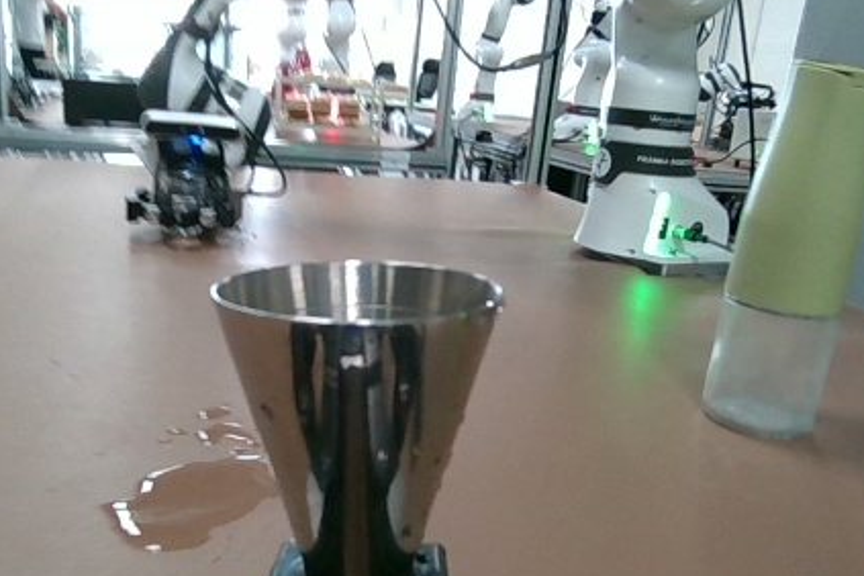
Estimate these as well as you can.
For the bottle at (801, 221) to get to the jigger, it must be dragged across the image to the left.
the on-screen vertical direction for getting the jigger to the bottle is up
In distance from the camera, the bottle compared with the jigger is farther.
